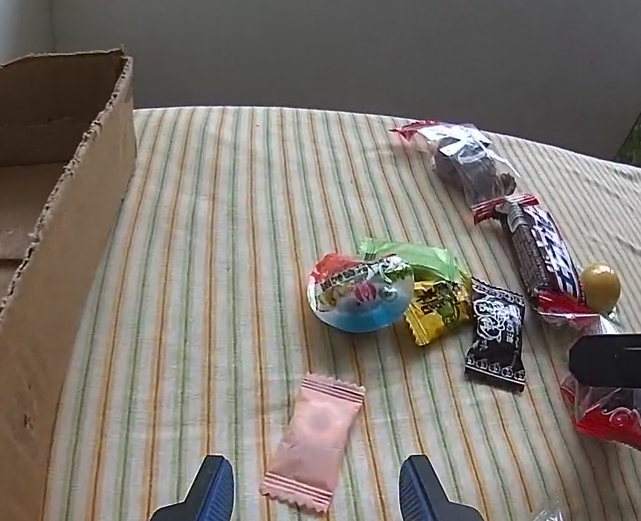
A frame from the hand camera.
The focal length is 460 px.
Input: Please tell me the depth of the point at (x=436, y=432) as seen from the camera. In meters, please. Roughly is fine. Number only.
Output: 0.15
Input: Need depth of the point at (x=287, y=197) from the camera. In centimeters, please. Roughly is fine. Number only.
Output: 23
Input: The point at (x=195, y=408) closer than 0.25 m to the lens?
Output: Yes.
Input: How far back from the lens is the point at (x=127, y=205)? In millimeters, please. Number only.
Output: 212
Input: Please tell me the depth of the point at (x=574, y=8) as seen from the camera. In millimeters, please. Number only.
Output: 625
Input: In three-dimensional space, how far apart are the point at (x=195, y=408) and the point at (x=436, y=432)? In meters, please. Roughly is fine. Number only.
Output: 0.09
